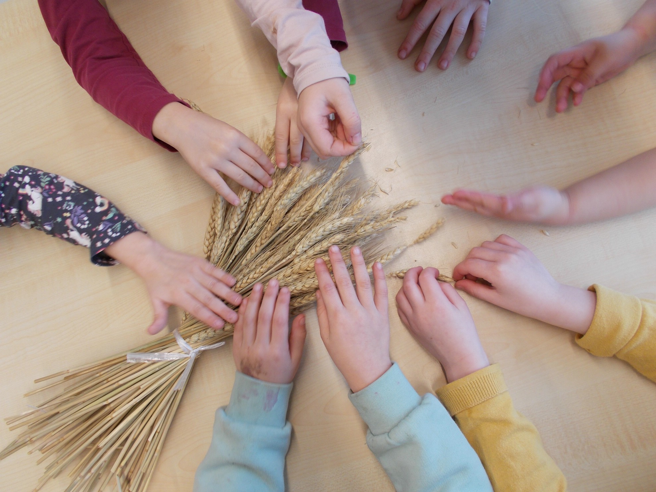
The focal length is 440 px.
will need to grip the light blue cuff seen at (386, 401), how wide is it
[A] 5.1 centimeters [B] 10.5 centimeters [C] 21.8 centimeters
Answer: A
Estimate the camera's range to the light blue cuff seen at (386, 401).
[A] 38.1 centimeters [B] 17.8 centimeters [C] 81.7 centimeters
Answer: A
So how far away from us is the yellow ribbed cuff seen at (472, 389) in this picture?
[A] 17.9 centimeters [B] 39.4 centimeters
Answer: B
